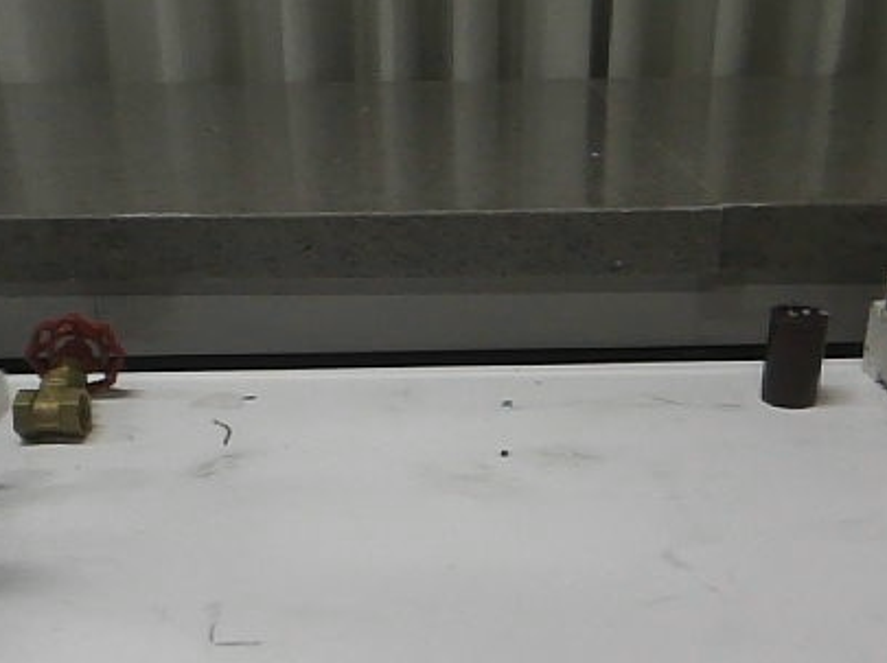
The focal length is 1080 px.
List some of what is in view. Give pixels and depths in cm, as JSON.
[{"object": "brass valve red handwheel", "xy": [75, 355], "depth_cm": 59.9}, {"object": "grey stone counter", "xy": [454, 215], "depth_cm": 62.3}, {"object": "dark brown cylindrical capacitor", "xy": [793, 338], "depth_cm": 57.3}]
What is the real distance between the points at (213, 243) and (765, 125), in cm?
90.9
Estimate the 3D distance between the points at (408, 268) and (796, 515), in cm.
26.6
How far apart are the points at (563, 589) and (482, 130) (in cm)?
90.4
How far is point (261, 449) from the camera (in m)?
0.560
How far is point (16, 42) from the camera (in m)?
1.200
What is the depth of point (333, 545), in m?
0.470
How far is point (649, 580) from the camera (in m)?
0.438
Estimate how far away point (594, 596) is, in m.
0.429
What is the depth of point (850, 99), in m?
1.286
